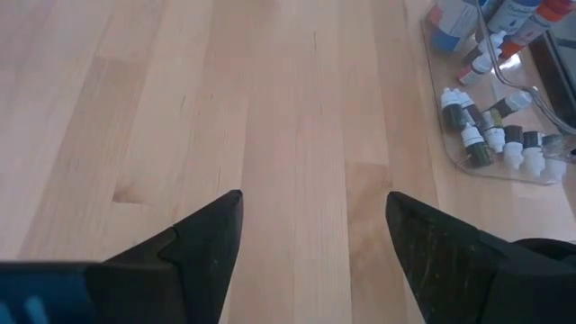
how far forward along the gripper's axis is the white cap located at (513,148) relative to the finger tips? about 18.7 cm
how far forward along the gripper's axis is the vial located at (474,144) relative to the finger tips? about 17.7 cm
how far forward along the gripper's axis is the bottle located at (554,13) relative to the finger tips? about 25.1 cm
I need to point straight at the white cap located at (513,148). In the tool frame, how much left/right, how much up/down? 22.3 cm to the right, then 3.5 cm down
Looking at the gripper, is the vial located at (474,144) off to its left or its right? right
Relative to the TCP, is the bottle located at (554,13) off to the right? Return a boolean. true
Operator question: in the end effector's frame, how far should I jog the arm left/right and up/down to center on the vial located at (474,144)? 17.5 cm to the right, then 2.8 cm down
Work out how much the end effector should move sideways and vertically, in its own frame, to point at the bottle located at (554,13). 27.7 cm to the right, then 9.6 cm up
